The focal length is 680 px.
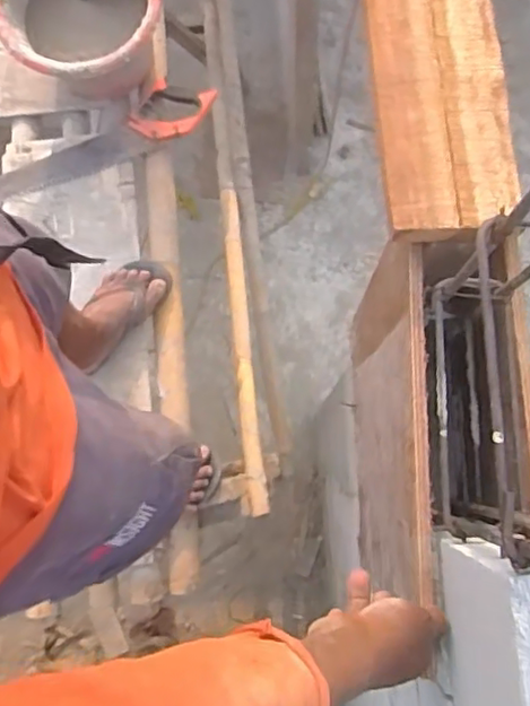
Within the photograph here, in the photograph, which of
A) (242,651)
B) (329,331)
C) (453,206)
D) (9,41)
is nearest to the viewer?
(242,651)

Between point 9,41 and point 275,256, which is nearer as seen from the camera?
point 9,41

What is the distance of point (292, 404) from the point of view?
8.994 feet

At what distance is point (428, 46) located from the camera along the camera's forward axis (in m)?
0.58

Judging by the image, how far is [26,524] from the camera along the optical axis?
0.42 m

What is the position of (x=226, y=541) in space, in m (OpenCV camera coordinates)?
(-0.148, 0.735, 2.703)

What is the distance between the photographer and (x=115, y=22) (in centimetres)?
120.5

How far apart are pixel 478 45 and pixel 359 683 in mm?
522

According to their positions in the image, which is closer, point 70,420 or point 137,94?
point 70,420

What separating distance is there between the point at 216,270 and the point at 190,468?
1.94 metres

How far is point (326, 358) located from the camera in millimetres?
2731

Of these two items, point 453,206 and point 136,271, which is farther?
point 136,271

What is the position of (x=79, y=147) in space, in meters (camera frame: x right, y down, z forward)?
(-0.351, -0.390, 1.295)

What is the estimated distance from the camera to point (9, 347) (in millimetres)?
433

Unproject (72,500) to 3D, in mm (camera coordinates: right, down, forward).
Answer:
(-135, 104, 493)

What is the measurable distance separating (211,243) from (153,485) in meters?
2.07

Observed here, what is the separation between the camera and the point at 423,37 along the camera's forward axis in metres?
0.58

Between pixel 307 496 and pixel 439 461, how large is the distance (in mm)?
2152

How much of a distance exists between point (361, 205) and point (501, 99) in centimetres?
224.6

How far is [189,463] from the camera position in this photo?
0.79 metres

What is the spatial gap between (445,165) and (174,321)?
0.76m

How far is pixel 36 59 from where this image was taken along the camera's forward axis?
3.680ft

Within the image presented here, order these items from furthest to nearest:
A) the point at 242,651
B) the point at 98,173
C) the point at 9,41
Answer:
the point at 98,173 > the point at 9,41 > the point at 242,651
